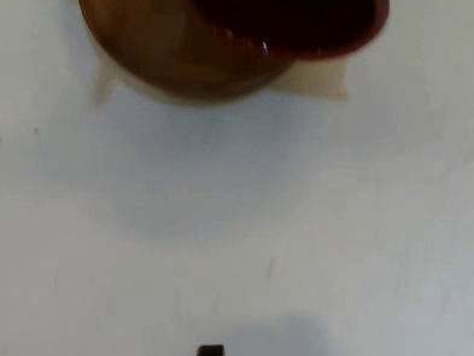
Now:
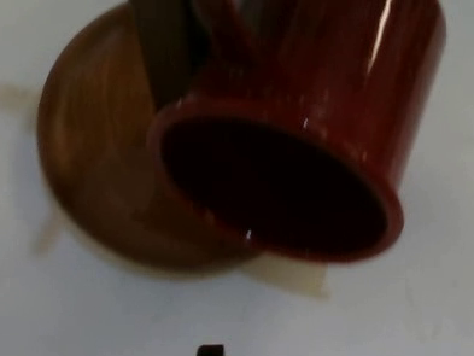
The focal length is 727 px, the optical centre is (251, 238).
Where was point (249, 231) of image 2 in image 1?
[264, 44]
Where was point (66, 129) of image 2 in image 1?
out of view
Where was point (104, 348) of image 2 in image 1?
[166, 168]
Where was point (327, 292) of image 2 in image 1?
[346, 91]
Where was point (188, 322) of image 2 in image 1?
[231, 136]
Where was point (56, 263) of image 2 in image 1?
[114, 106]
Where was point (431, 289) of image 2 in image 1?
[436, 72]
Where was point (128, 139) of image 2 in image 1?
out of view
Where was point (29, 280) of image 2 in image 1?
[95, 124]
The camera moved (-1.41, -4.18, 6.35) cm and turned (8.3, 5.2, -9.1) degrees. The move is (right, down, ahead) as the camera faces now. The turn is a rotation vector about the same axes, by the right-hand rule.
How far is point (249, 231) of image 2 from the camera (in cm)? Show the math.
In image 1: (264, 44)
Lens distortion: small
Without the rotation = (264, 44) rotated by (-8.3, -5.2, 9.1) degrees = (220, 152)
Parallax in y = 152 - 231 = -79 px
Pixels from centre = 152 - 238 = -86 px
Depth = (focal length * move down - pixels from centre * move ahead) / parallax = (727 * (-4.18) - (-86) * 6.35) / (-79) = (-3038.86 - (-546.1)) / (-79) = -2492.76 / (-79) = 31.6 cm
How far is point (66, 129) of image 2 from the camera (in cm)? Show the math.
In image 1: out of view, so can't triangulate
Estimated depth: about 37.0 cm
